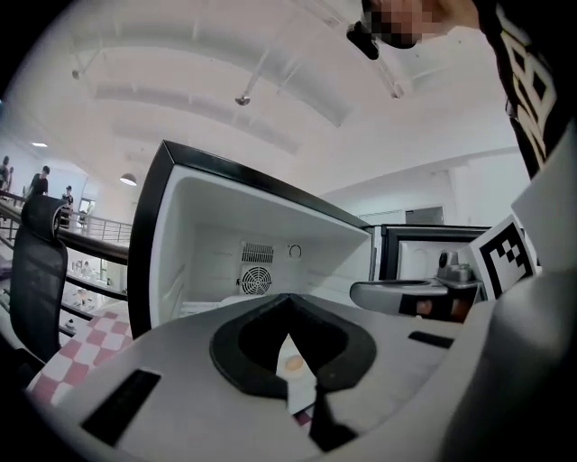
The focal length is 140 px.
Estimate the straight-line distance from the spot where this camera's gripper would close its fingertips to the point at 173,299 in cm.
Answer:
16.8

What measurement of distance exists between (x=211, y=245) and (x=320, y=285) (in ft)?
1.031

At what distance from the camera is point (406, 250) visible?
0.233m

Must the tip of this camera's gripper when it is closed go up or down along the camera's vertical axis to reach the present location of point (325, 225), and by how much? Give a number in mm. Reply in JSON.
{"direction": "up", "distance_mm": 60}

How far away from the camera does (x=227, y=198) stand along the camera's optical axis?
0.476 feet

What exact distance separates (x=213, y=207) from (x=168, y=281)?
111mm

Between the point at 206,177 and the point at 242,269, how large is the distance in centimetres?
26.1

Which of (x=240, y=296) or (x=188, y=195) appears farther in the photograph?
(x=240, y=296)

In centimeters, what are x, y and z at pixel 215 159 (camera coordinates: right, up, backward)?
(-6.9, 6.6, -11.1)

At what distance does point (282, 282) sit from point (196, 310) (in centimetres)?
23.7

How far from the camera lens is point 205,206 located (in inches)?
6.77

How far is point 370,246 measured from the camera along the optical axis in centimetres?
28.8

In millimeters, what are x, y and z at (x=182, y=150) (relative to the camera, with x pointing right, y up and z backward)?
(-96, 71, -93)

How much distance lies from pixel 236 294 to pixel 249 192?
0.280m

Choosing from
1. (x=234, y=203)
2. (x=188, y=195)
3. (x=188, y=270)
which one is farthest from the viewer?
(x=188, y=270)

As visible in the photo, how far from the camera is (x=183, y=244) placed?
18.8 centimetres

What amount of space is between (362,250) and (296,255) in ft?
0.648

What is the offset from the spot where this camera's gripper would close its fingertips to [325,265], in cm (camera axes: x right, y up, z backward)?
(9.5, -5.2, -26.7)

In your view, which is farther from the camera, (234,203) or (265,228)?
(265,228)

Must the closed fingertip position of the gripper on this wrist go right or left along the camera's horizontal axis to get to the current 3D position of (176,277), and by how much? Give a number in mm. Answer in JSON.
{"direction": "left", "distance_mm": 169}

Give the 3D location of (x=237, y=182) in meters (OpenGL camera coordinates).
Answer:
(-0.051, 0.046, -0.125)

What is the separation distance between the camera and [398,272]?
0.234 meters

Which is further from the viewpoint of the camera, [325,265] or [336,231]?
[325,265]

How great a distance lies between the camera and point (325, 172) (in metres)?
1.805

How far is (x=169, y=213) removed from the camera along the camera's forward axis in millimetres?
95

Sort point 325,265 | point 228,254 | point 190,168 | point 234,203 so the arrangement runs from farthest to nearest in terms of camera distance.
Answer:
point 325,265
point 228,254
point 234,203
point 190,168

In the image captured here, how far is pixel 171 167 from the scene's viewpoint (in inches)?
3.50
